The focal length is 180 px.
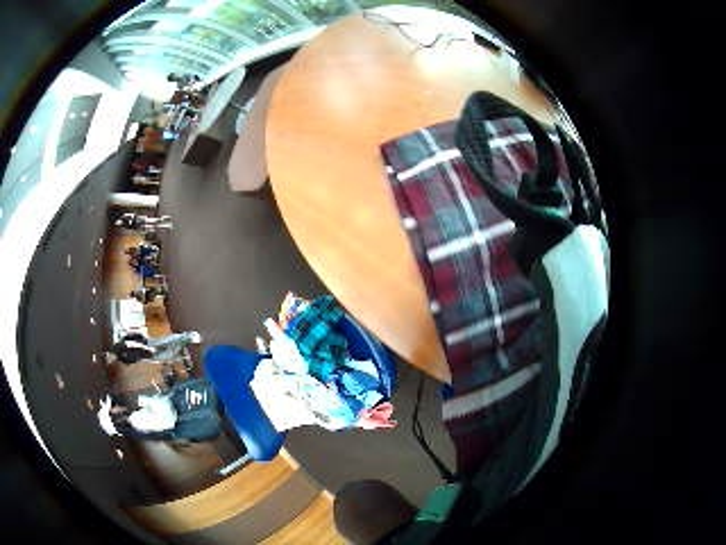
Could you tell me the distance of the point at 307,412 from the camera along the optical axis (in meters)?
0.516

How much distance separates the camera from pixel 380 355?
533mm

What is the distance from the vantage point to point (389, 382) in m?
0.523

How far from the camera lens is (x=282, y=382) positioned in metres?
0.520
